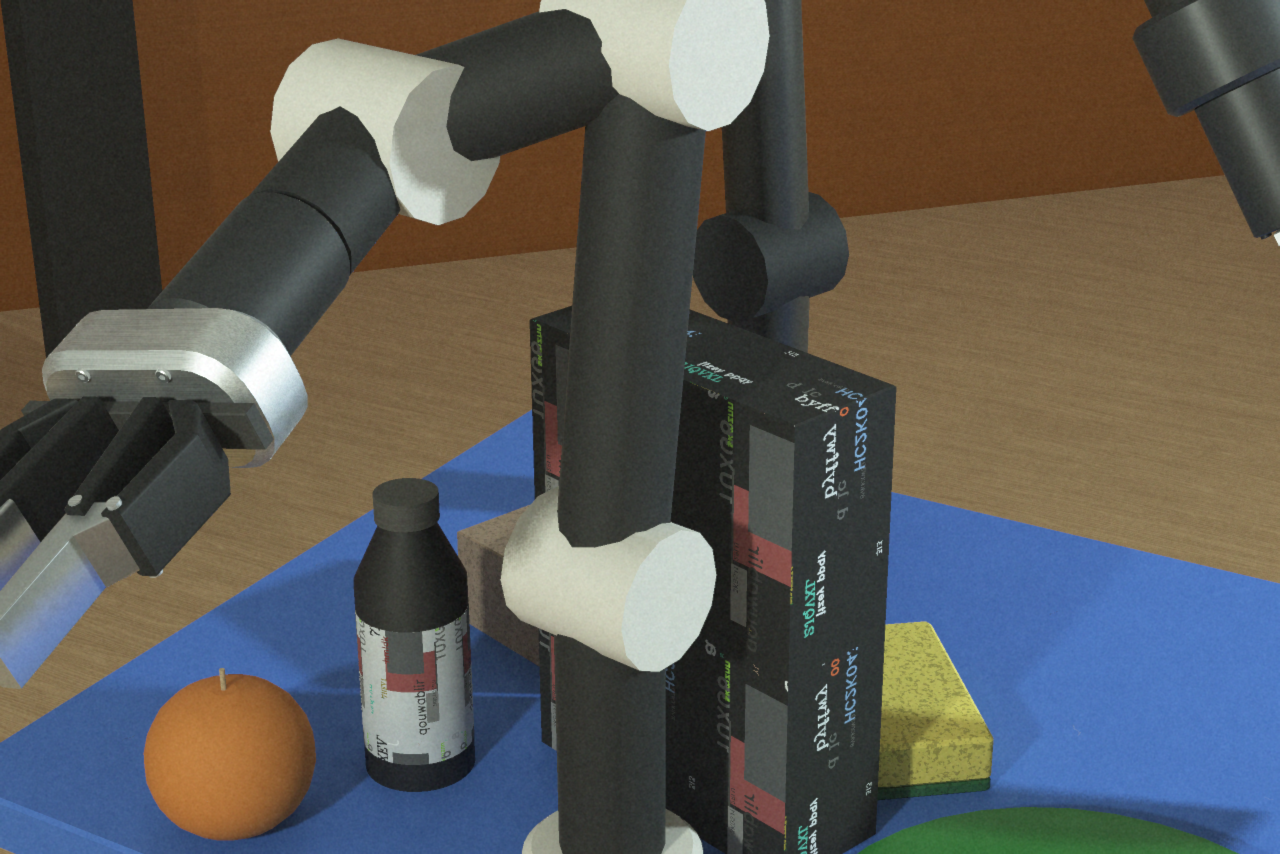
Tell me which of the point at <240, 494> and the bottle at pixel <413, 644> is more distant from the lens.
point at <240, 494>
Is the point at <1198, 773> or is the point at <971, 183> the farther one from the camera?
point at <971, 183>
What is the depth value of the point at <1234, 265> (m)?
4.02
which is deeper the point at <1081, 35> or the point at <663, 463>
point at <1081, 35>
